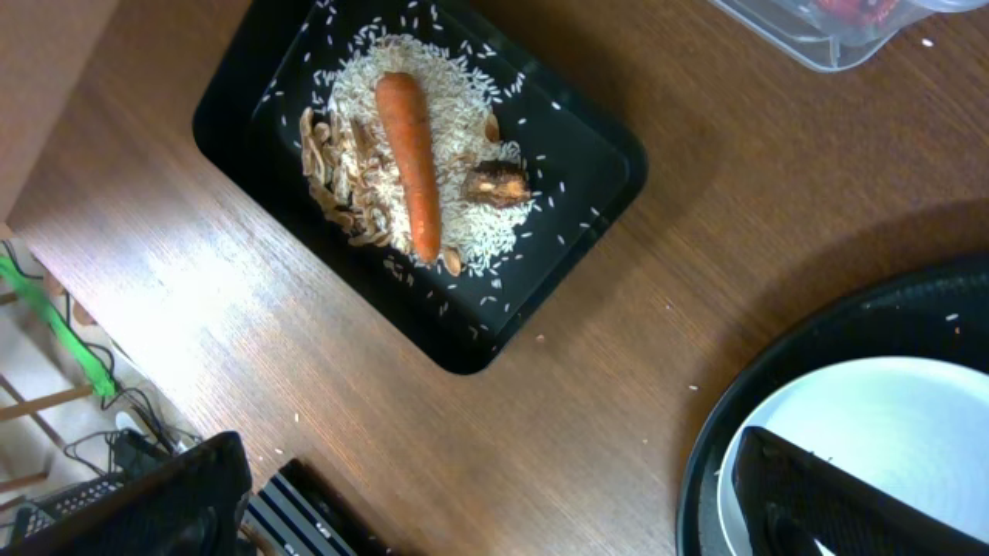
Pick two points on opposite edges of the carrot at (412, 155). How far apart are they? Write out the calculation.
Real size ≈ 12.2 cm
Opposite edges: (394, 72), (436, 258)
Apparent size = √((436 - 394)² + (258 - 72)²) = 191 px
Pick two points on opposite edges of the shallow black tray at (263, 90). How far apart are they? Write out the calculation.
Real size ≈ 19.6 cm
Opposite edges: (312, 249), (501, 35)
Apparent size = √((501 - 312)² + (249 - 35)²) = 286 px
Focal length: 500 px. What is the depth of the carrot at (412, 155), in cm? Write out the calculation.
Distance = focal length × real size / apparent size = 500 × 12.2 / 191 = 31.9 cm
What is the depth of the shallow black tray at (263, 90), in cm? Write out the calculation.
Distance = focal length × real size / apparent size = 500 × 19.6 / 286 = 34.3 cm
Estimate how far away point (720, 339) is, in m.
0.325
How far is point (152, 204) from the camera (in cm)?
41.9
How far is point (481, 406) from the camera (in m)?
0.375
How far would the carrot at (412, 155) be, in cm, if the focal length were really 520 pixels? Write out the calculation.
Distance = focal length × real size / apparent size = 520 × 12.2 / 191 = 33.2 cm
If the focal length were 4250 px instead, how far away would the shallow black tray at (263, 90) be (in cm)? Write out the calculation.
Distance = focal length × real size / apparent size = 4250 × 19.6 / 286 = 291.3 cm
